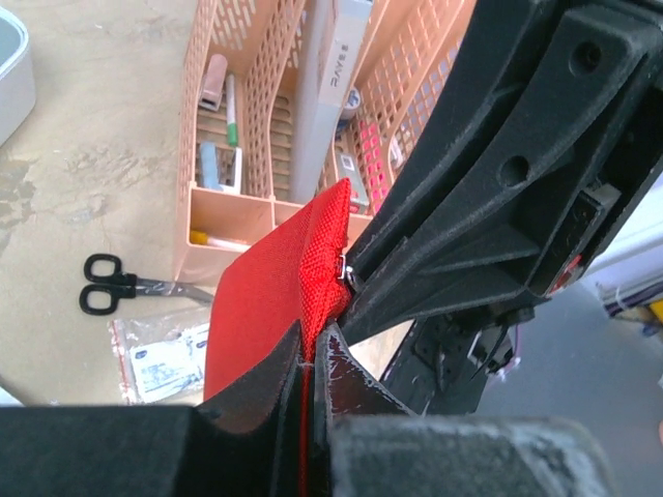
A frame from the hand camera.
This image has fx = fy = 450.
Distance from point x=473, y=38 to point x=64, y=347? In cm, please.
41.1 centimetres
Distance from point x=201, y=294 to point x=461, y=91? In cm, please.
38.9 centimetres
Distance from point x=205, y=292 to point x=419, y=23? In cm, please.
41.8 centimetres
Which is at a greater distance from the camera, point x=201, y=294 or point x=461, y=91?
Point x=201, y=294
